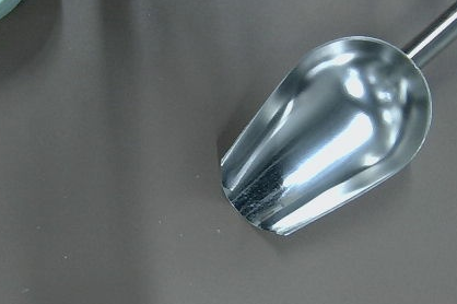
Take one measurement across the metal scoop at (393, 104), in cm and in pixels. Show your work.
Actual span ≈ 8.5 cm
Edge pixels: (351, 36), (420, 146)
Span in pixels = √((420 - 351)² + (146 - 36)²) = 130 px
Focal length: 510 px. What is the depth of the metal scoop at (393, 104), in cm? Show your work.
Distance = focal length × actual span / span in pixels = 510 × 8.5 / 130 = 33.3 cm
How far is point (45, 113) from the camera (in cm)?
38.1
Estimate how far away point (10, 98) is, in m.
0.383
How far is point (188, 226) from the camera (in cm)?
37.5
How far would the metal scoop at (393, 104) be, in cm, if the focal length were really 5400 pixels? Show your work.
Distance = focal length × actual span / span in pixels = 5400 × 8.5 / 130 = 353.1 cm
